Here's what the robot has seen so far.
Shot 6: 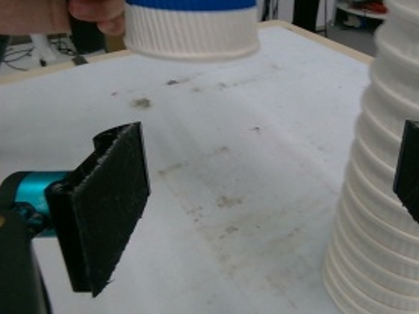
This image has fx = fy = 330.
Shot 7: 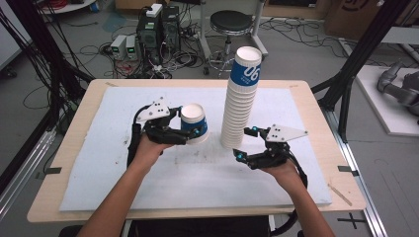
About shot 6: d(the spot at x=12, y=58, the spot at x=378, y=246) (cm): 249.1
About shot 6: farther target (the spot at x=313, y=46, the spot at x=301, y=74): spot at x=313, y=46
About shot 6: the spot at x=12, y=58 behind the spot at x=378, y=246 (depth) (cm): 202.9
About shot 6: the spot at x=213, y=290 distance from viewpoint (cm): 22.0
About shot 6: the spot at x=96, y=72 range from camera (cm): 52.4
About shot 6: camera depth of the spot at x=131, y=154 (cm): 9.6
